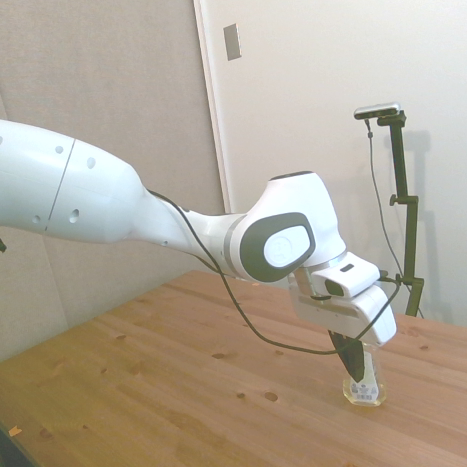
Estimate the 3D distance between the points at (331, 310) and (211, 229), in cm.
21.7
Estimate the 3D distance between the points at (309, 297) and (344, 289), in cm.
12.4
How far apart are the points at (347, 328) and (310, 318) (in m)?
0.090
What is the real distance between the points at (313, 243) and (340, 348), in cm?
20.9
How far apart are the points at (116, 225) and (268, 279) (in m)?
0.199
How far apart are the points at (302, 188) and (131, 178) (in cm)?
22.5
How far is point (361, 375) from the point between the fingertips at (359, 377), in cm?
1.3
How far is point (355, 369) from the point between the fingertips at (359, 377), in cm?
3.1
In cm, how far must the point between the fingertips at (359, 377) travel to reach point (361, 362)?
3.4
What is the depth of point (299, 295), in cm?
65.7
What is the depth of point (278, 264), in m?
0.496
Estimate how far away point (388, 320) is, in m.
0.523
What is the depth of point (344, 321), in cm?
57.1
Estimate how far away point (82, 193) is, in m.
0.384
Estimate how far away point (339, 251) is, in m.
0.555
